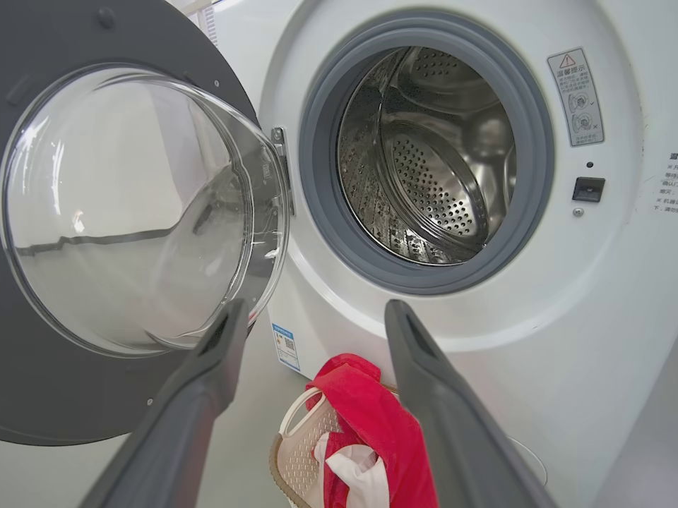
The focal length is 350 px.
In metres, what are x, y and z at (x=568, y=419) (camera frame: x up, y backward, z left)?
(-0.196, -0.415, -0.270)

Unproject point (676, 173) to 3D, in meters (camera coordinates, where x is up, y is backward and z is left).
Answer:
(0.062, -0.291, -0.263)

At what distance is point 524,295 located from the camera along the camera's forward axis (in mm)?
415

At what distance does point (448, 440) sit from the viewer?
0.064 m

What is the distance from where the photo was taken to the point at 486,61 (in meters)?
0.357

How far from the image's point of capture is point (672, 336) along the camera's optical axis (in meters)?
0.327

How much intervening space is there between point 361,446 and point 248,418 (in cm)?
29.6

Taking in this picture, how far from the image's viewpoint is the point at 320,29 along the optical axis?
1.481 feet

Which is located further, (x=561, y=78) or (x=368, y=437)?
(x=368, y=437)

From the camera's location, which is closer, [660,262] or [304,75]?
[660,262]

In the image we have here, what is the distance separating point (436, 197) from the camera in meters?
0.825

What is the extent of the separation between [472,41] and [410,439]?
1.572ft

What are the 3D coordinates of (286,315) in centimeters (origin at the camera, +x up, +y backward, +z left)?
(-12.7, -70.3, 11.2)

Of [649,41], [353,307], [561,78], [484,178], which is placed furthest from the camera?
[484,178]

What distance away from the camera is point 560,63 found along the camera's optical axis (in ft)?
1.072

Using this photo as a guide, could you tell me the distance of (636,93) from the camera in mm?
294

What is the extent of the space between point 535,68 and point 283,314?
21.88 inches

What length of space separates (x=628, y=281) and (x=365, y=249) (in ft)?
1.111

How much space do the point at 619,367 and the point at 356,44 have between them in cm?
45.6

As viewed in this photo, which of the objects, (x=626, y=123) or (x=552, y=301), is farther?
(x=552, y=301)

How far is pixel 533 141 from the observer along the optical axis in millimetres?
357

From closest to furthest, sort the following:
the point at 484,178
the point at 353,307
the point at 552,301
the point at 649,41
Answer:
1. the point at 649,41
2. the point at 552,301
3. the point at 353,307
4. the point at 484,178

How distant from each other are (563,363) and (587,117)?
252 mm
